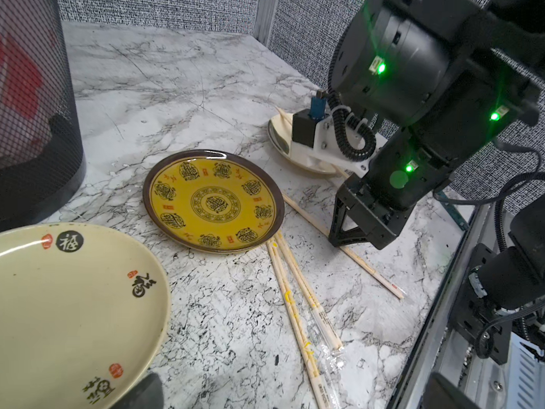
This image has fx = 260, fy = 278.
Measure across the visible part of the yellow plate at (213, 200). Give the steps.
True span ≈ 14.6 cm
Edges: (144, 183), (282, 219)
Apparent span = √((282 − 144)² + (219 − 183)²) = 143 px
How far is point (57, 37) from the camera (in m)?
0.188
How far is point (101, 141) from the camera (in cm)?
29.7
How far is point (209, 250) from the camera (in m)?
0.242
